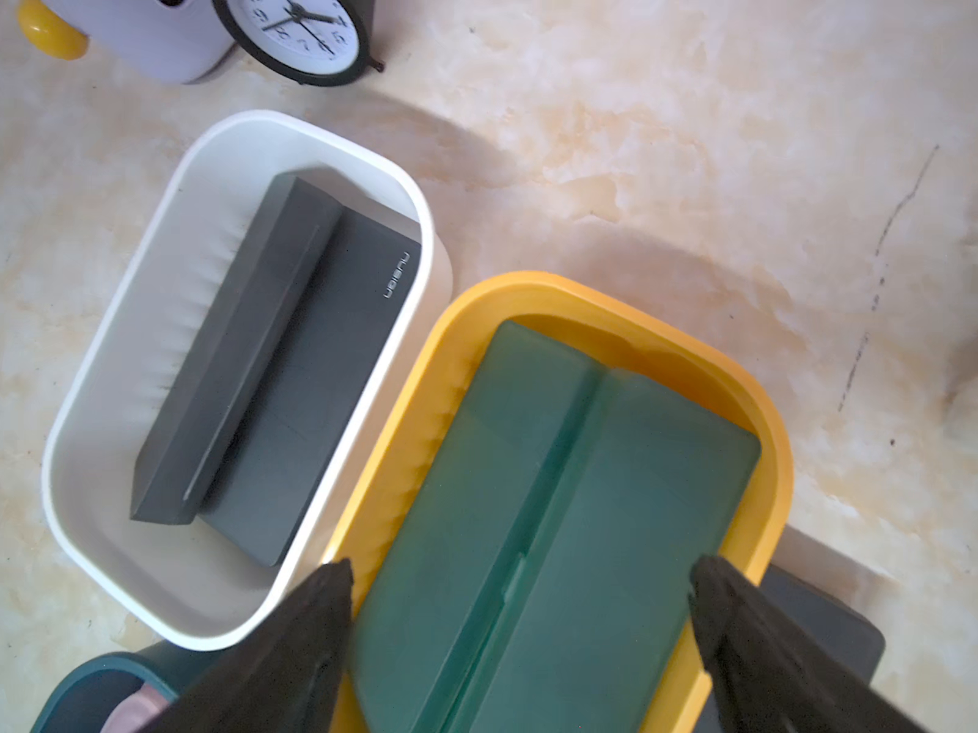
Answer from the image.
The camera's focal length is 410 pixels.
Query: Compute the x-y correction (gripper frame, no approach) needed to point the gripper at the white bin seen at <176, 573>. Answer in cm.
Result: left: 19.5 centimeters, then down: 11.8 centimeters
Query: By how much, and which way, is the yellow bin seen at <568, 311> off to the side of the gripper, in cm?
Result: right: 2.3 centimeters
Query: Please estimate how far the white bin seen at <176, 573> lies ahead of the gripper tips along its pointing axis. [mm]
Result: roughly 94 millimeters
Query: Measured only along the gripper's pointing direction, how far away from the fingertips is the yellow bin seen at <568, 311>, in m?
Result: roughly 0.126 meters
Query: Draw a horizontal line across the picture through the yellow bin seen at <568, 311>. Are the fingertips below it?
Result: yes
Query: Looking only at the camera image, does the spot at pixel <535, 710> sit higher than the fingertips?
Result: no
